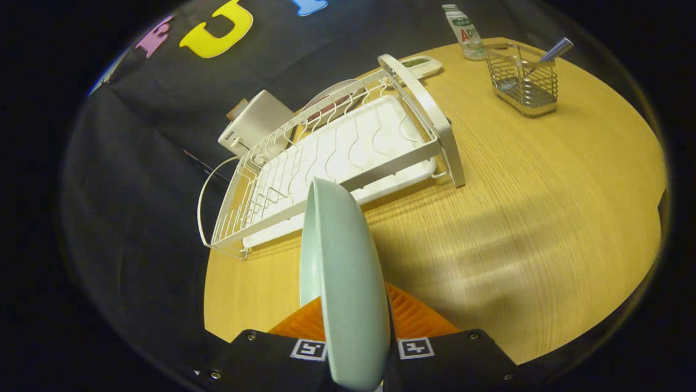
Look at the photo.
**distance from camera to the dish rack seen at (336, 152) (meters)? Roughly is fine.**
0.37 meters

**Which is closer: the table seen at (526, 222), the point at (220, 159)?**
the table seen at (526, 222)

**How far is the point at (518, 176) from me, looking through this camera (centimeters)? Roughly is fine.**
17 centimeters

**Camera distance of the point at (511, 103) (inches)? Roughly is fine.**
8 inches

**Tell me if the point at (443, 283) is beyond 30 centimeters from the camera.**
no

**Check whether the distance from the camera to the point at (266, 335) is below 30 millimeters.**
no

